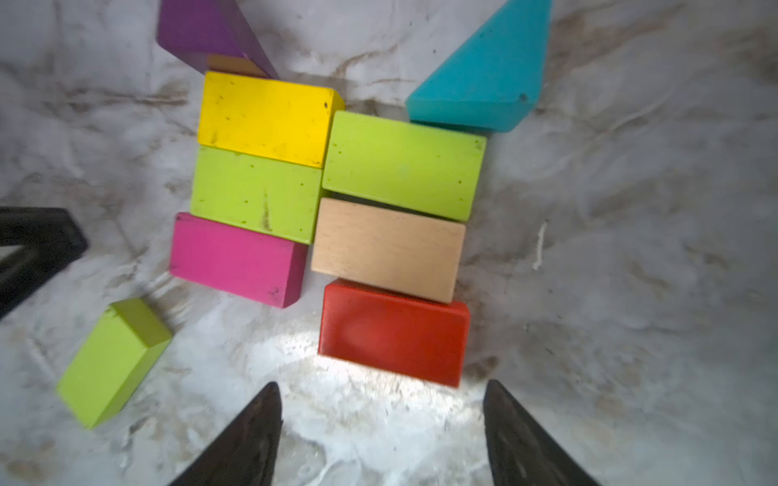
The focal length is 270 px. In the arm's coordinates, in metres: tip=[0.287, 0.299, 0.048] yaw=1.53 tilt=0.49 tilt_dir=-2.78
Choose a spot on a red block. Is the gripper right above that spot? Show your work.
Red block: at (385, 329)
Going straight down, the gripper lands at: (398, 358)
Offset right in the image ~ -0.001 m
Offset up in the image ~ 0.020 m
Image right, in the arm's axes = (cos(yaw), sin(yaw)) = (cos(1.53), sin(1.53)) = (0.041, 0.999)
Image up, in the arm's axes = (-sin(yaw), cos(yaw)) = (-0.999, 0.041)
Move = offset right * image right + offset up * image up = -0.001 * (0.041, 0.999) + 0.020 * (-0.999, 0.041) = (-0.020, 0.000) m
New position = tip + move = (0.287, 0.299) + (-0.020, 0.000) = (0.267, 0.299) m
Distance to move = sqrt((-0.020)**2 + 0.000**2) = 0.02000 m
Lined up (within 0.02 m)? 0.02000 >= 0.02, so no
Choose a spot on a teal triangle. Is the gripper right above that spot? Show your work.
Teal triangle: at (482, 92)
Going straight down, the gripper lands at: (398, 358)
Offset right in the image ~ 0.031 m
Offset up in the image ~ 0.094 m
Image right, in the arm's axes = (cos(yaw), sin(yaw)) = (cos(1.53), sin(1.53)) = (0.041, 0.999)
Image up, in the arm's axes = (-sin(yaw), cos(yaw)) = (-0.999, 0.041)
Move = offset right * image right + offset up * image up = 0.031 * (0.041, 0.999) + 0.094 * (-0.999, 0.041) = (-0.093, 0.035) m
New position = tip + move = (0.287, 0.299) + (-0.093, 0.035) = (0.194, 0.334) m
Distance to move = sqrt((-0.093)**2 + 0.035**2) = 0.099 m
Lined up (within 0.02 m)? 0.099 >= 0.02, so no
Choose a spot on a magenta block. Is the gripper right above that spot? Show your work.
Magenta block: at (249, 264)
Going straight down, the gripper lands at: (398, 358)
Offset right in the image ~ -0.063 m
Offset up in the image ~ 0.039 m
Image right, in the arm's axes = (cos(yaw), sin(yaw)) = (cos(1.53), sin(1.53)) = (0.041, 0.999)
Image up, in the arm's axes = (-sin(yaw), cos(yaw)) = (-0.999, 0.041)
Move = offset right * image right + offset up * image up = -0.063 * (0.041, 0.999) + 0.039 * (-0.999, 0.041) = (-0.042, -0.061) m
New position = tip + move = (0.287, 0.299) + (-0.042, -0.061) = (0.245, 0.238) m
Distance to move = sqrt((-0.042)**2 + (-0.061)**2) = 0.074 m
Lined up (within 0.02 m)? 0.074 >= 0.02, so no
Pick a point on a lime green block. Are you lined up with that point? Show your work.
Lime green block: at (128, 339)
Going straight down, the gripper lands at: (398, 358)
Offset right in the image ~ -0.130 m
Offset up in the image ~ 0.003 m
Image right, in the arm's axes = (cos(yaw), sin(yaw)) = (cos(1.53), sin(1.53)) = (0.041, 0.999)
Image up, in the arm's axes = (-sin(yaw), cos(yaw)) = (-0.999, 0.041)
Move = offset right * image right + offset up * image up = -0.130 * (0.041, 0.999) + 0.003 * (-0.999, 0.041) = (-0.008, -0.130) m
New position = tip + move = (0.287, 0.299) + (-0.008, -0.130) = (0.279, 0.169) m
Distance to move = sqrt((-0.008)**2 + (-0.130)**2) = 0.130 m
Lined up (within 0.02 m)? 0.130 >= 0.02, so no
